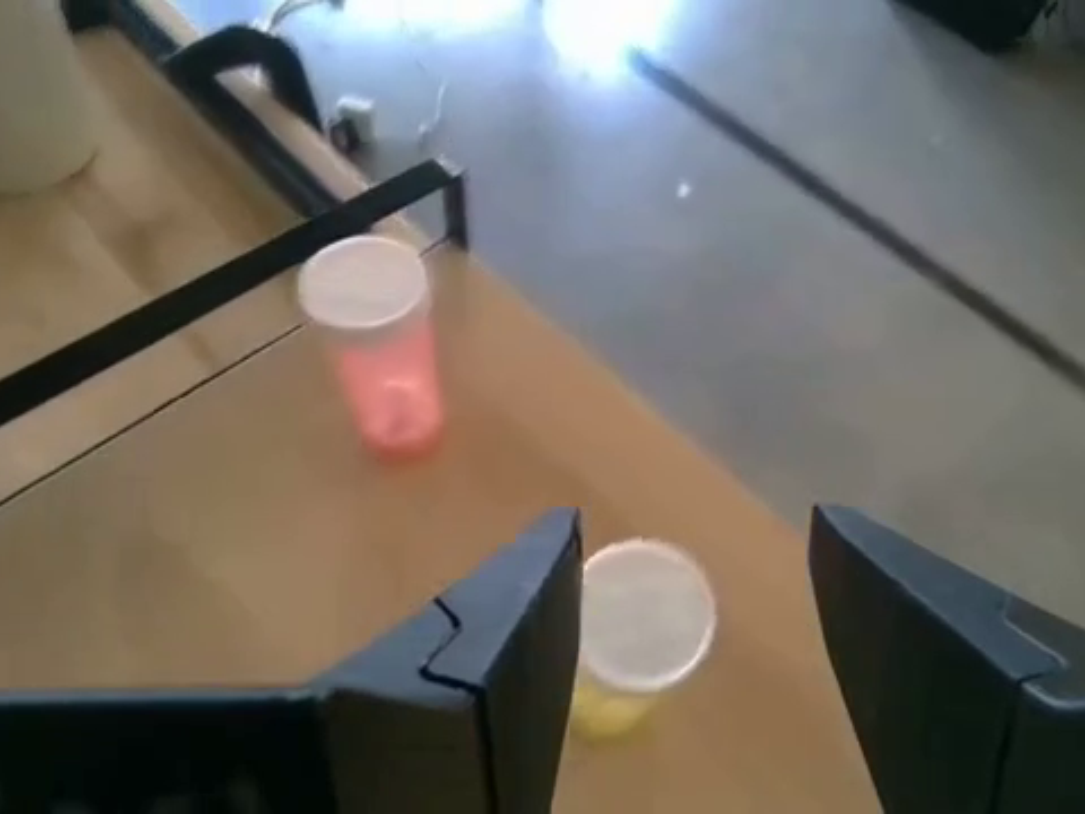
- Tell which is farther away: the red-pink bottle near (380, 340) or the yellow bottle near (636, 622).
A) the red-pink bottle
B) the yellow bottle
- A
